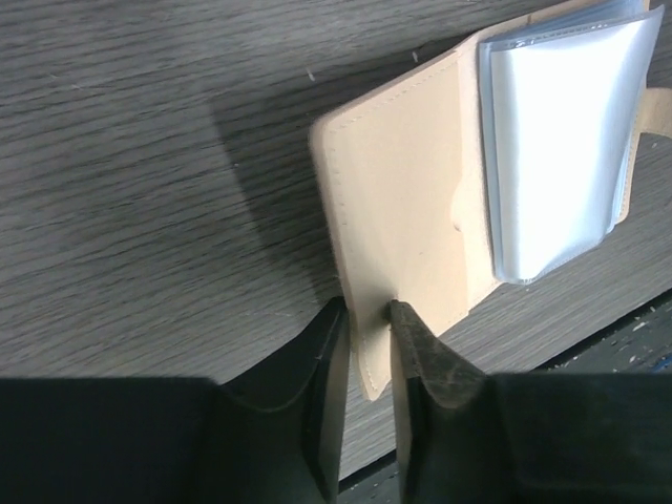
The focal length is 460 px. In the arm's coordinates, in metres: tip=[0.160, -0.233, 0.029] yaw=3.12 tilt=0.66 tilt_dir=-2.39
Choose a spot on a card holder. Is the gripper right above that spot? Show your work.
Card holder: at (396, 142)
Going straight down, the gripper lands at: (365, 309)
Error right in the image: about 0.006 m
Error up in the image: about 0.055 m
Image right, in the arm's axes = (cos(yaw), sin(yaw)) = (cos(3.12), sin(3.12)) = (-1.000, 0.022)
Image up, in the arm's axes = (-sin(yaw), cos(yaw)) = (-0.022, -1.000)
Move = error right * image right + error up * image up = 0.006 * (-1.000, 0.022) + 0.055 * (-0.022, -1.000) = (-0.007, -0.055) m
Target = tip + move = (0.160, -0.233) + (-0.007, -0.055) = (0.153, -0.288) m
Distance to move = sqrt((-0.007)^2 + (-0.055)^2) = 0.055 m
Lined up (within 0.02 m)? 0.055 >= 0.02, so no
